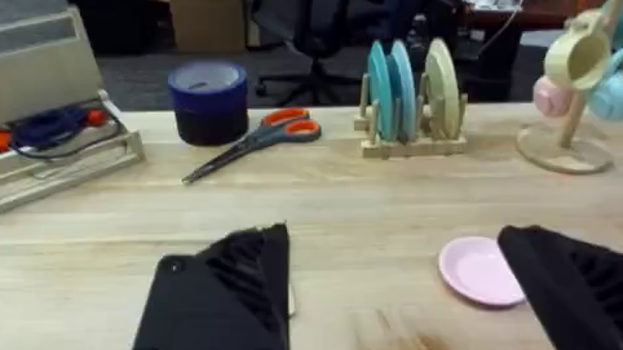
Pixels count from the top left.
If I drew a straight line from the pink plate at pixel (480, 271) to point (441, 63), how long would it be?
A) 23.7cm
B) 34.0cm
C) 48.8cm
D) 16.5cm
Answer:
A)
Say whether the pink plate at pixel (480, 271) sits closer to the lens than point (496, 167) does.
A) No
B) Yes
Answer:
B)
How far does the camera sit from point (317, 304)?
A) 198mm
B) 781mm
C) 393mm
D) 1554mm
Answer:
C)
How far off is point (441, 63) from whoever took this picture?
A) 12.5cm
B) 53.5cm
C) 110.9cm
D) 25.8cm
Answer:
B)
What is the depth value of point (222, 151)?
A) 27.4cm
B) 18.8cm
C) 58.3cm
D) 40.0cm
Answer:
C)
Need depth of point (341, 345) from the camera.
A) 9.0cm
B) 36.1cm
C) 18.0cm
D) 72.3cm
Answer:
B)
